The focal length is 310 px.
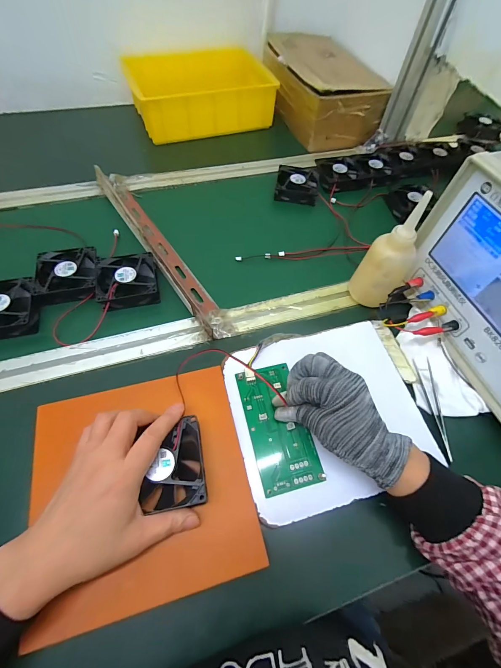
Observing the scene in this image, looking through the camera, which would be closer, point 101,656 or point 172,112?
point 101,656

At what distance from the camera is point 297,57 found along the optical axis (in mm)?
652

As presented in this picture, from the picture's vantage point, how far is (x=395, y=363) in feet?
1.299

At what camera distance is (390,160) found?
0.623 m

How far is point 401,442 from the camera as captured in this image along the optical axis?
291mm

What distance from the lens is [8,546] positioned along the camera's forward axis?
0.230 metres

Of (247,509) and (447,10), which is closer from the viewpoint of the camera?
(247,509)

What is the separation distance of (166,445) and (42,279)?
30.4 cm

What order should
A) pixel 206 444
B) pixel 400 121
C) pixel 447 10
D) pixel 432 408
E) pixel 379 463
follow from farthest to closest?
pixel 400 121
pixel 447 10
pixel 432 408
pixel 206 444
pixel 379 463

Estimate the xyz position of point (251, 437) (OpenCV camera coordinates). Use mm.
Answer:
(2, 112, 332)

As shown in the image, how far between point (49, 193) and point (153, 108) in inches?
9.97

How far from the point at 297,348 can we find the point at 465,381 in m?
0.213

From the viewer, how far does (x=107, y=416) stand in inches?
11.07

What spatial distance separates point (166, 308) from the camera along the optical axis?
0.456m

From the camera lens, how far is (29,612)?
0.212 meters

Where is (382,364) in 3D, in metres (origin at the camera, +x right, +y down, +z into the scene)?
(0.168, 0.039, 0.389)

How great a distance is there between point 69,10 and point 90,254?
1751 mm

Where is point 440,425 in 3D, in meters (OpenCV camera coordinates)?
(0.219, 0.105, 0.353)

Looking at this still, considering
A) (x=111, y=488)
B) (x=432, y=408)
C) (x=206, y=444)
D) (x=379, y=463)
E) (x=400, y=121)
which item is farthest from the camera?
(x=400, y=121)

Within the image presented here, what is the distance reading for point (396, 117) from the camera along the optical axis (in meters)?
0.613

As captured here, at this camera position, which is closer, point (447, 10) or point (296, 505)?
point (296, 505)

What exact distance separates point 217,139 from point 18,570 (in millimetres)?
761

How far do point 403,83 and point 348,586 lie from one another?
2.586ft
